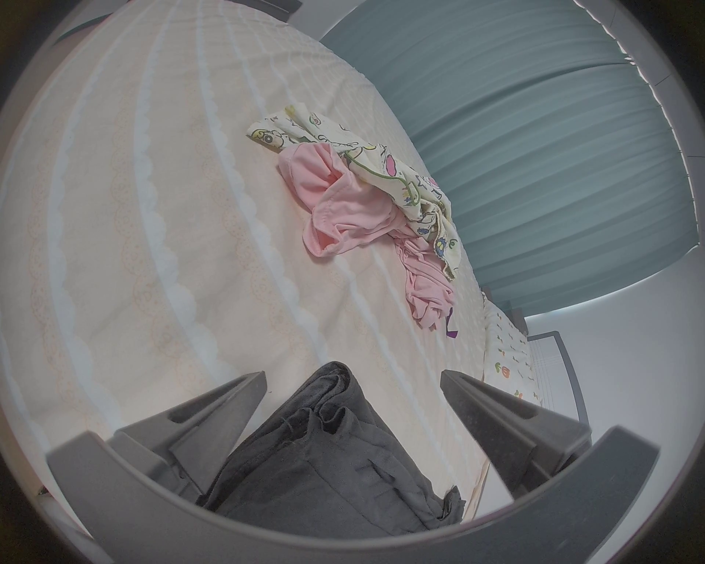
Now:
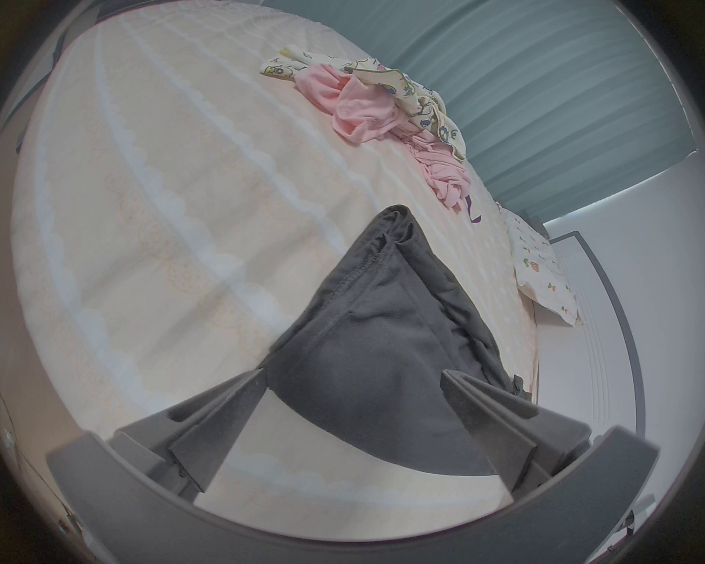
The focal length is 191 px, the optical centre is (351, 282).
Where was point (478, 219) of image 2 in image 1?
[455, 333]
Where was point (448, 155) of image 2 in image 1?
[438, 270]
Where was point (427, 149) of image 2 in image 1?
[418, 257]
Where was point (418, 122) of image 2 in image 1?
[416, 229]
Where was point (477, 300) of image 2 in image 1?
[424, 433]
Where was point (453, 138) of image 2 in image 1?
[450, 247]
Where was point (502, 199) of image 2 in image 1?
[490, 288]
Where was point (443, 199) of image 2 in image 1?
[418, 319]
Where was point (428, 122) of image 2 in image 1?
[426, 231]
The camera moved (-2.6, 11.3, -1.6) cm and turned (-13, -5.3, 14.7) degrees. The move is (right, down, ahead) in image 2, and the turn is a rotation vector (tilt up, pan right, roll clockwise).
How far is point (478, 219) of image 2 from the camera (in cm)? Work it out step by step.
Match in image 1: (455, 333)
Lens distortion: too large to triangulate
Depth by eye ≈ 39.3 cm
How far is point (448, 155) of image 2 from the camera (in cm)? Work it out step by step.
Match in image 1: (438, 270)
Lens distortion: too large to triangulate
Depth by eye ≈ 29.8 cm
